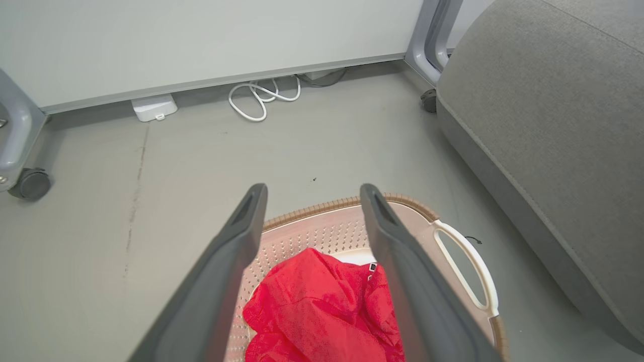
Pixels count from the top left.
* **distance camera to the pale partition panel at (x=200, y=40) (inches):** 19.8
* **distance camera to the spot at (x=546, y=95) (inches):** 12.6
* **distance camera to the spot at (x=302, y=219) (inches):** 12.0
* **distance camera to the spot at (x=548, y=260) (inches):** 14.5
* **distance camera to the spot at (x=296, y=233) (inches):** 12.6
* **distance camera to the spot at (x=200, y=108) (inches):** 24.5
